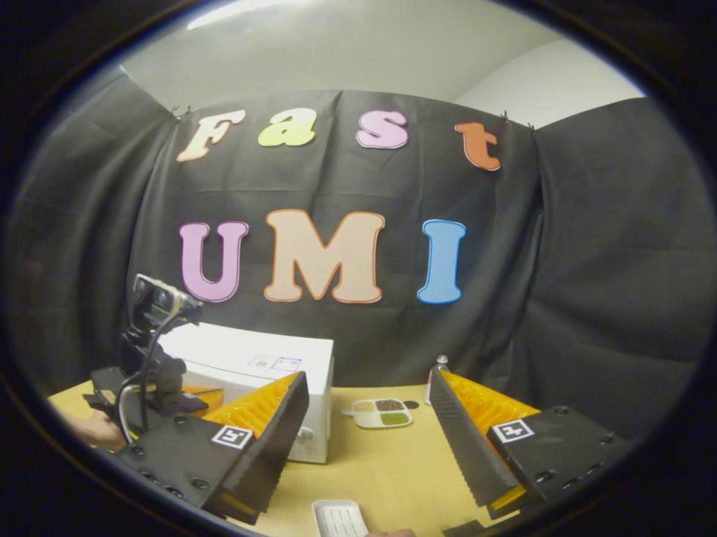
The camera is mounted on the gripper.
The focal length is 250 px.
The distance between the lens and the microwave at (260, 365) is 38.5 centimetres.
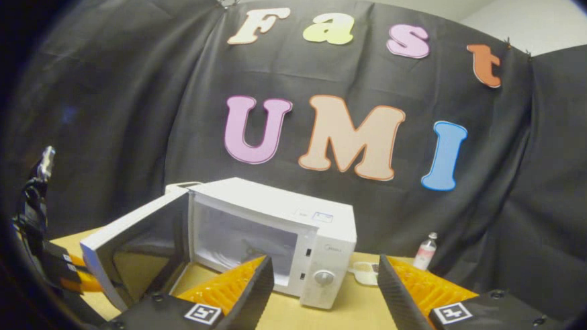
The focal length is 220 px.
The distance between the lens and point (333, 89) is 80.3 centimetres.
